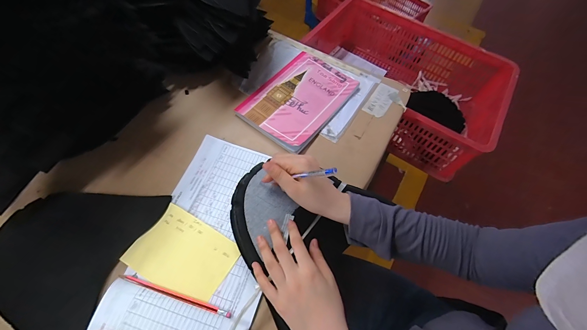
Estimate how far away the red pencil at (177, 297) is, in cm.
38.9
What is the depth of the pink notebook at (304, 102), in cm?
58.8
